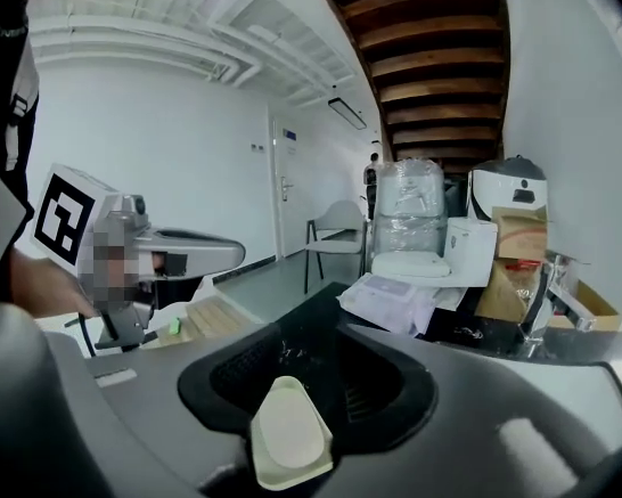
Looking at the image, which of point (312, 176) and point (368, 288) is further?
point (312, 176)

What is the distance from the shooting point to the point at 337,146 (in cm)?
310.3

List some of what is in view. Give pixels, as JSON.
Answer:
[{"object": "chrome tap", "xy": [543, 284]}, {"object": "soap", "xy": [286, 432]}]

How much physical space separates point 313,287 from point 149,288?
158.1cm

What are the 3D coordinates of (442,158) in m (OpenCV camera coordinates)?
(1.596, -1.072, 1.650)

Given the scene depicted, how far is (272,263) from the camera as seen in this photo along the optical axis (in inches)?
90.67

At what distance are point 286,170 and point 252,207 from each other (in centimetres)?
75.9

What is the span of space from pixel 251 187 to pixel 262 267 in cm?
102.1

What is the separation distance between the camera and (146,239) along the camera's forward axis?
108mm

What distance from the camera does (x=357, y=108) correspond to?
264.0 centimetres

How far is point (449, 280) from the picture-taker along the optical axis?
0.763 m

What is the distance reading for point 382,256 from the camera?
106.4cm

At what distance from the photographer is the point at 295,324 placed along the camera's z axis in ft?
1.088

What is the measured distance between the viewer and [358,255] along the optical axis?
251.0cm

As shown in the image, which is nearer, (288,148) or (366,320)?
(366,320)

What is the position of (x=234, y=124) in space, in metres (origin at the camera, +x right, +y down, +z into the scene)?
(-0.859, -1.389, 1.578)

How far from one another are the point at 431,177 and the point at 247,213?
1847 millimetres

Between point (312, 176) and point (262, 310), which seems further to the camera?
point (312, 176)
